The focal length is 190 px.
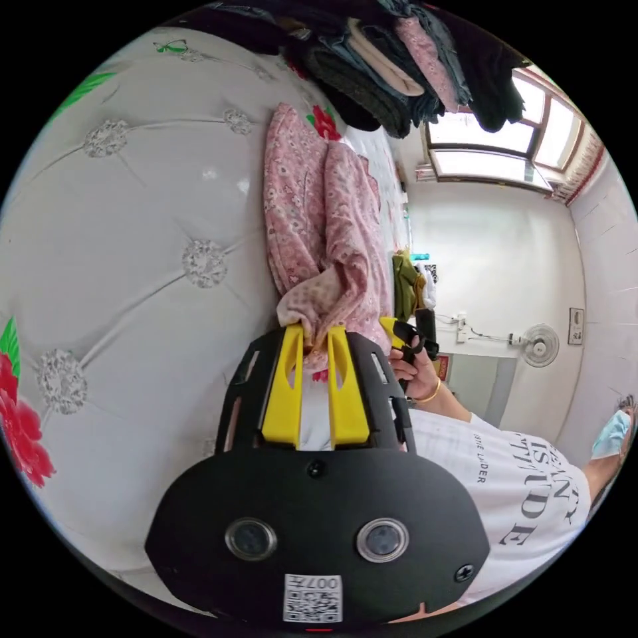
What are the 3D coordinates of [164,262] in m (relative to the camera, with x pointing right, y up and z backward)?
(-0.100, 0.040, -0.091)

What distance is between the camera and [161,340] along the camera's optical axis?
0.092m

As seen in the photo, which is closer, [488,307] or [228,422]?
[228,422]

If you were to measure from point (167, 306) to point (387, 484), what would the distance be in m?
0.143

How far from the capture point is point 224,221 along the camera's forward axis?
125mm

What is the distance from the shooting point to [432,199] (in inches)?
66.05

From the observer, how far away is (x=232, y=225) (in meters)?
0.133

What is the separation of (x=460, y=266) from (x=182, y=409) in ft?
8.139

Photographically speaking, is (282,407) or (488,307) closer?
(282,407)

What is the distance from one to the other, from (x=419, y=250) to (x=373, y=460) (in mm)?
2434

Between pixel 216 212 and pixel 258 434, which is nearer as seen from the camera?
pixel 258 434

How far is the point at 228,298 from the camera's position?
0.448 feet

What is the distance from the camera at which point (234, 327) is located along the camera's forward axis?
142 millimetres

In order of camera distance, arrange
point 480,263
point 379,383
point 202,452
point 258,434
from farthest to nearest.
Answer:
point 480,263 > point 202,452 > point 379,383 > point 258,434

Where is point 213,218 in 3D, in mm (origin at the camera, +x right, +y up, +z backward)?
(-83, 82, -117)

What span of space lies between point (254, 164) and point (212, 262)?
11.4cm

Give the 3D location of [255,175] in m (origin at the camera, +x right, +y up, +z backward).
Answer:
(-0.064, 0.146, -0.142)

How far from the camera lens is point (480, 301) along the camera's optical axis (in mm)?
1681

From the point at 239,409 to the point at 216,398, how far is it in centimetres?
7.5

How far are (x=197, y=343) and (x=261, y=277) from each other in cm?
8.2

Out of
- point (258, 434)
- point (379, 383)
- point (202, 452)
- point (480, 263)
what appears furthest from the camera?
point (480, 263)

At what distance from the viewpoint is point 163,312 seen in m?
0.094

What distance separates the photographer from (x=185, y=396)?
104 millimetres
